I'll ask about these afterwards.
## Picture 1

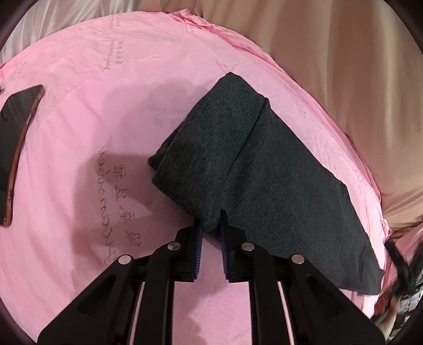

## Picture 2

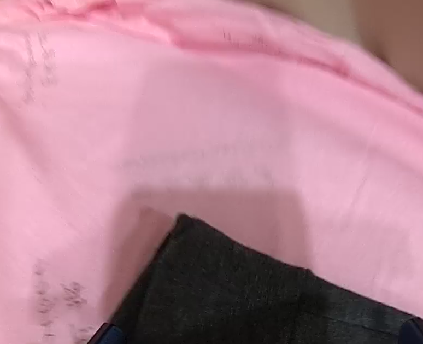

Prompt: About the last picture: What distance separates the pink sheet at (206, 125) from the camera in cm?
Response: 17.6

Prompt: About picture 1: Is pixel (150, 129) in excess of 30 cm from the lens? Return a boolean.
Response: false

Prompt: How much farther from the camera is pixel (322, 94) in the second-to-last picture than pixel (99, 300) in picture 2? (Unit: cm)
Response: 24.5

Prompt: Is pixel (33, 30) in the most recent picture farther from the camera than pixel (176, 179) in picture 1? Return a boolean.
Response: true

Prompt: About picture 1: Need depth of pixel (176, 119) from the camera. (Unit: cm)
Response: 16.5

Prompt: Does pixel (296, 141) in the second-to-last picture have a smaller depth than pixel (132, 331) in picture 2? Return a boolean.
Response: false

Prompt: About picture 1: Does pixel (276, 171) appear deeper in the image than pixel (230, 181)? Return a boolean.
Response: true

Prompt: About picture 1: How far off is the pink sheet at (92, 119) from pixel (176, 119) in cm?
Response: 8.9

